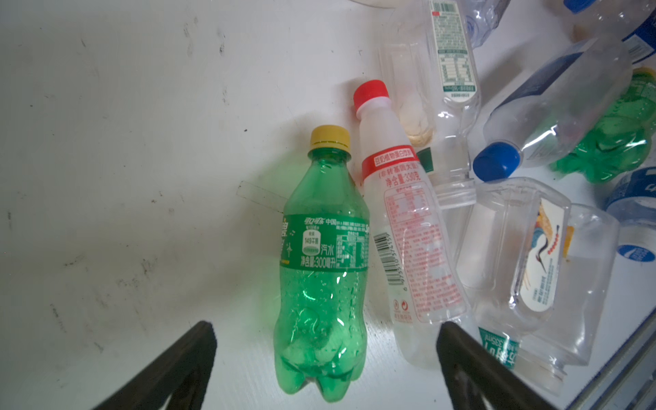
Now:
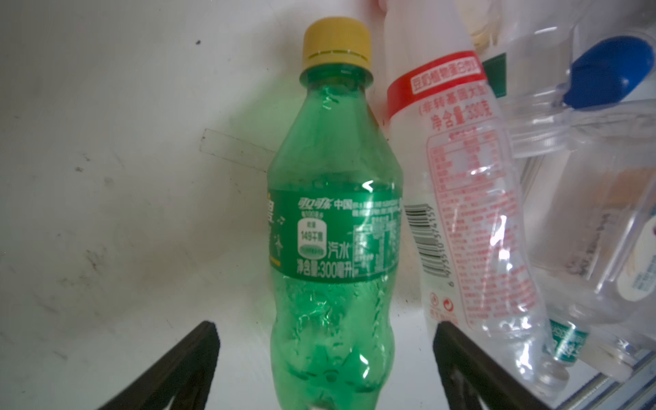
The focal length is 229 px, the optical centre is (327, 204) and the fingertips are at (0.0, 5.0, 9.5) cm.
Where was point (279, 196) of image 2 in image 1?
[292, 218]
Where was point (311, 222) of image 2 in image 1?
[311, 232]
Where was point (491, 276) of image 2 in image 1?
[429, 280]
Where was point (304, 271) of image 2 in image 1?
[305, 263]
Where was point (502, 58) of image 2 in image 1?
[428, 150]
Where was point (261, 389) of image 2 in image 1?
[256, 397]
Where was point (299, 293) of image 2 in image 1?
[301, 280]
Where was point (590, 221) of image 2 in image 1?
[497, 255]
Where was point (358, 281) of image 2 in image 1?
[339, 271]
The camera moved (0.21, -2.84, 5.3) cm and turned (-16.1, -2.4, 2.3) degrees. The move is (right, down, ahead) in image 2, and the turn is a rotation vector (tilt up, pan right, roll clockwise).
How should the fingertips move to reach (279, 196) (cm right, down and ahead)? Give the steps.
In image 1: (292, 218)
Lens distortion: small
Corrected for the turn = (292, 218) rotated by (16.1, 2.4, -2.3) degrees = (300, 154)
Parallax in y = 154 - 196 = -42 px
Pixels from centre = 154 - 204 = -50 px
Depth = (focal length * move down - pixels from centre * move ahead) / parallax = (229 * (-2.84) - (-50) * 5.3) / (-42) = (-650.36 - (-265)) / (-42) = -385.36 / (-42) = 9.2 cm
Right of the camera = (x - centre x) * depth / focal length = (279 - 327) * 9.2 / 229 = -1.9 cm
Down from the camera = (y - centre y) * depth / focal length = (196 - 204) * 9.2 / 229 = -0.3 cm
From the fingertips = (right, down, depth) - fingertips = (-1.9, -0.3, 9.2) - (0.0, 5.0, 9.5) = (-1.9, -5.3, -0.3) cm
Would closing now pinch that exact spot? no
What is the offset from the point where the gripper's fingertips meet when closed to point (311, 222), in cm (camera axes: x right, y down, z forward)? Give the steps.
In image 1: (311, 232)
Lens distortion: small
Corrected for the turn = (311, 232) rotated by (16.1, 2.4, -2.3) degrees = (320, 168)
Parallax in y = 168 - 222 = -54 px
Pixels from centre = 168 - 204 = -36 px
Depth = (focal length * move down - pixels from centre * move ahead) / parallax = (229 * (-2.84) - (-36) * 5.3) / (-54) = (-650.36 - (-190.8)) / (-54) = -459.56 / (-54) = 8.5 cm
Right of the camera = (x - centre x) * depth / focal length = (311 - 327) * 8.5 / 229 = -0.6 cm
Down from the camera = (y - centre y) * depth / focal length = (222 - 204) * 8.5 / 229 = 0.7 cm
From the fingertips = (right, down, depth) - fingertips = (-0.6, 0.7, 8.5) - (0.0, 5.0, 9.5) = (-0.6, -4.3, -1.0) cm
Would closing now pinch that exact spot? no
